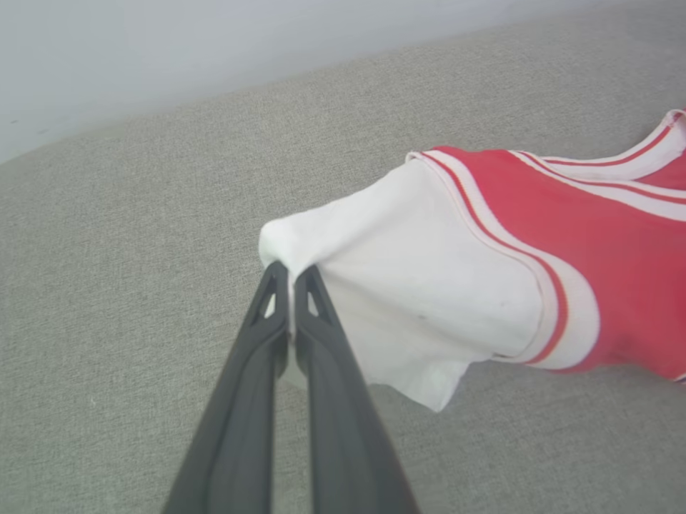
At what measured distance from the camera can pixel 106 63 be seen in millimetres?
418

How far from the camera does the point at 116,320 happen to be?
0.218m

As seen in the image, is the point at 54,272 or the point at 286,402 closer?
the point at 286,402

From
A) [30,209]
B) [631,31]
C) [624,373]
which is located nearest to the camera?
[624,373]

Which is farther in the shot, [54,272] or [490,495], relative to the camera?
[54,272]

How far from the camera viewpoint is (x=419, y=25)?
1.707 ft

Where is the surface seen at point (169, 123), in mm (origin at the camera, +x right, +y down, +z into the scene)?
(-169, -131, 319)

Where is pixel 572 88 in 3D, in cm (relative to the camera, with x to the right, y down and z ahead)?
(19.6, -14.5, 31.0)

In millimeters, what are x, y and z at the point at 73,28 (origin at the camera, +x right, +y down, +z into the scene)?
(-325, -278, 369)

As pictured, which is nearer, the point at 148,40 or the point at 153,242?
the point at 153,242

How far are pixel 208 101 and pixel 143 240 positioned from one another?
0.170 metres

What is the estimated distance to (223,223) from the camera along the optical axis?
0.823 ft

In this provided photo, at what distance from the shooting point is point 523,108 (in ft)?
0.979

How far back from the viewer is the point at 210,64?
18.27 inches

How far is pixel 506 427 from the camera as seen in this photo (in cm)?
19.2

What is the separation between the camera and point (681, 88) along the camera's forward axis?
30.8 cm

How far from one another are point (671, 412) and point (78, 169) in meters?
0.462

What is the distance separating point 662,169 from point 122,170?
1.387 feet

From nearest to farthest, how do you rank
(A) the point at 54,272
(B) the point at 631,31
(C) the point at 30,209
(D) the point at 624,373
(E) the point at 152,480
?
(E) the point at 152,480, (D) the point at 624,373, (A) the point at 54,272, (C) the point at 30,209, (B) the point at 631,31

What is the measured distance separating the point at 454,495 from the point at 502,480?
0.083 feet

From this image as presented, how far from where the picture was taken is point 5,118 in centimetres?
42.7

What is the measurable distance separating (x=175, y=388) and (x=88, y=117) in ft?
1.582

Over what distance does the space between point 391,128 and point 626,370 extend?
0.223 m
